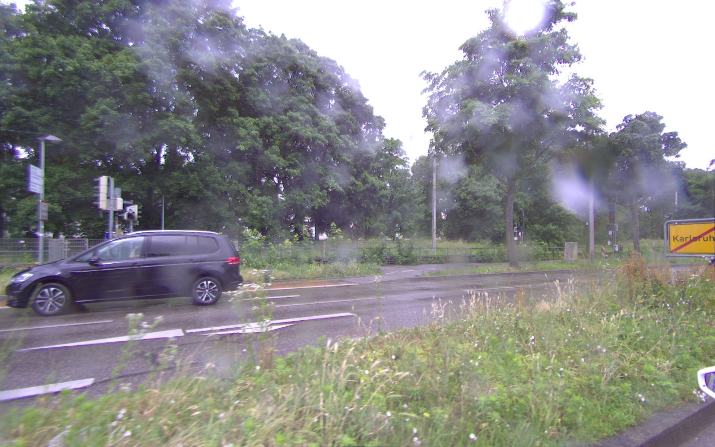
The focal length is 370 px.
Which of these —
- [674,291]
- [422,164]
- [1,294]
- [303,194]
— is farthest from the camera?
[422,164]

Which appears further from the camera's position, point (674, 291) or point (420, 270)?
point (420, 270)

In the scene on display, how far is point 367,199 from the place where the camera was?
3340cm

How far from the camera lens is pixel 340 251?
18.2 m

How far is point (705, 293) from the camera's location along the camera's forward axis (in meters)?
5.75

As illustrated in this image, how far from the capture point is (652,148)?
25413 mm

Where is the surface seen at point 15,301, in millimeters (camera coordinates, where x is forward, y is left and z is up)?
(9707, 9142, -1925)

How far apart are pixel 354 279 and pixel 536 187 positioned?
3636 centimetres

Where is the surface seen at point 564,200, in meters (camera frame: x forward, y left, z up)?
(45.14, -25.12, 2.98)

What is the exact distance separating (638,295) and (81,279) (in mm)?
10202

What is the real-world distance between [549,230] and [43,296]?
4350cm

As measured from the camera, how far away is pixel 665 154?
22089 millimetres

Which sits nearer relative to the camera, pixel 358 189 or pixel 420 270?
pixel 420 270

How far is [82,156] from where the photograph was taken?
68.9 ft

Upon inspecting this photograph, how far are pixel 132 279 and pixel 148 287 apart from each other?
1.12ft

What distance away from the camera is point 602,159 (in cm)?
2404

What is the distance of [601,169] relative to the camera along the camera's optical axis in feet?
80.4

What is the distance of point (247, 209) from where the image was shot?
28540 mm

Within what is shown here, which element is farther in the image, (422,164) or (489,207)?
(422,164)

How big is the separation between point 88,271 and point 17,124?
1902cm

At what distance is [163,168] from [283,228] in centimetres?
931

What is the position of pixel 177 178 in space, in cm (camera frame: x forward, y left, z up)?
(2269, 1135, 281)

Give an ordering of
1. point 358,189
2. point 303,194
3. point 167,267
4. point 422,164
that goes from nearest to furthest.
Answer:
point 167,267
point 303,194
point 358,189
point 422,164
